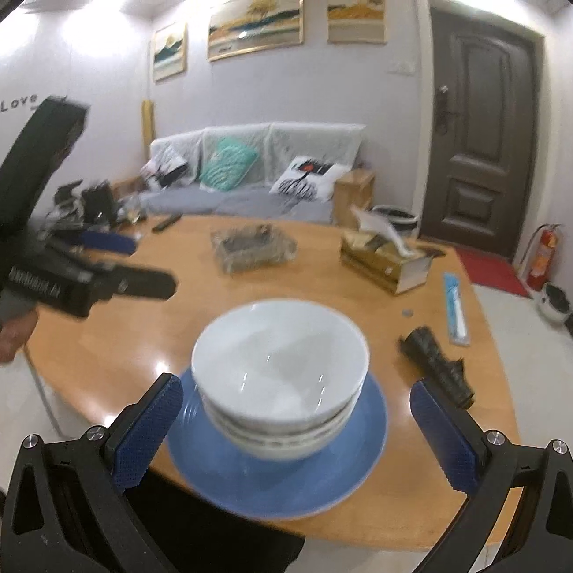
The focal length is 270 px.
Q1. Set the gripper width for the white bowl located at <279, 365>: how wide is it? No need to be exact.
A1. 12 cm

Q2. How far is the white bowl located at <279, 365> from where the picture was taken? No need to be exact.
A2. 23 cm

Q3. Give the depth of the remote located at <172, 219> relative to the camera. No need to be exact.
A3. 84 cm

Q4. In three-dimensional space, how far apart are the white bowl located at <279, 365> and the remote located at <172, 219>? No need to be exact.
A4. 81 cm

